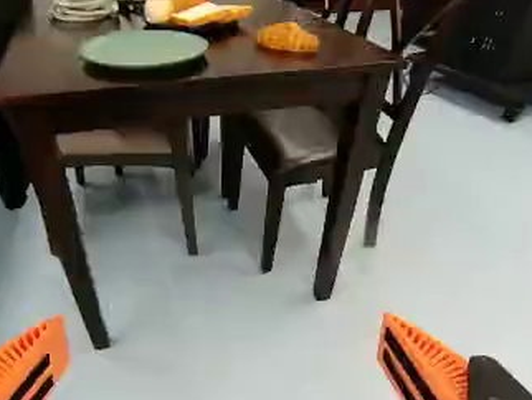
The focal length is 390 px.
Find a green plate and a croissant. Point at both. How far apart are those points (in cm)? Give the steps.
Green plate: at (136, 48), depth ≈ 77.2 cm
Croissant: at (291, 38), depth ≈ 80.1 cm
Offset across the image ≈ 31.2 cm
Depth offset = 80.1 - 77.2 = 2.9 cm
Distance = sqrt(offset across the image^2 + depth offset^2) = sqrt(31.2^2 + 2.9^2) = 31.3 cm
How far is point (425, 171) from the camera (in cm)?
179.6
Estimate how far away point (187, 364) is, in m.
1.029
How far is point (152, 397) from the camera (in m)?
0.954
